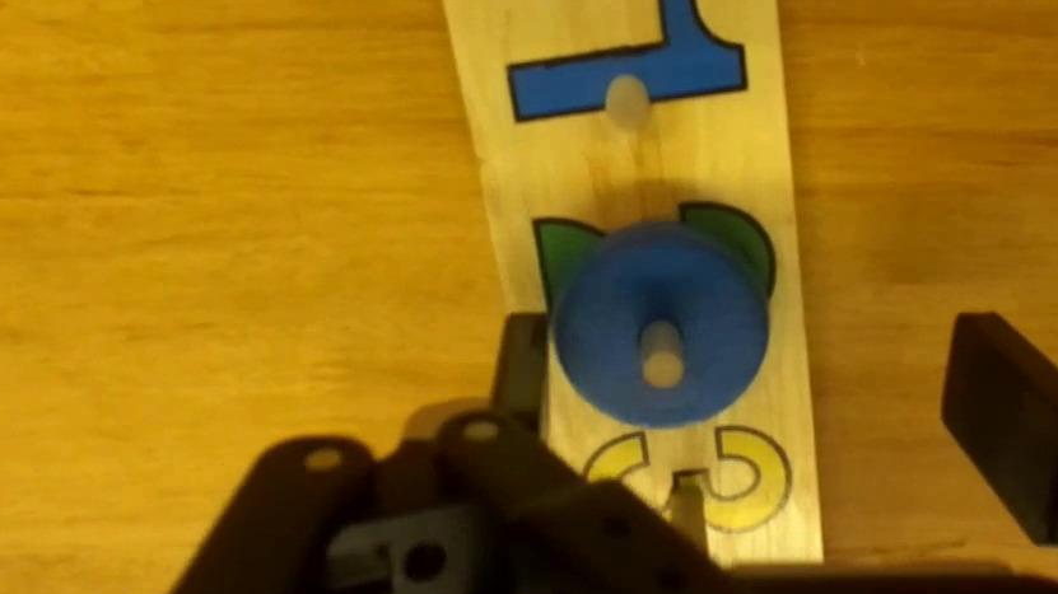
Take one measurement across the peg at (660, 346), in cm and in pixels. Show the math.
Real size ≈ 1.2 cm
Edges: (658, 319), (665, 388)
Size in pixels = √((665 - 658)² + (388 - 319)²) = 69 px
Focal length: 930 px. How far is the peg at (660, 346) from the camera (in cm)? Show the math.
Depth = focal length × real size / size in pixels = 930 × 1.2 / 69 = 16.2 cm
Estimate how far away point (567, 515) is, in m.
0.09
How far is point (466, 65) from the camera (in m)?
0.16
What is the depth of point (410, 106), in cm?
17.0
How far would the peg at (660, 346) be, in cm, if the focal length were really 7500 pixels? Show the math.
Depth = focal length × real size / size in pixels = 7500 × 1.2 / 69 = 130.4 cm
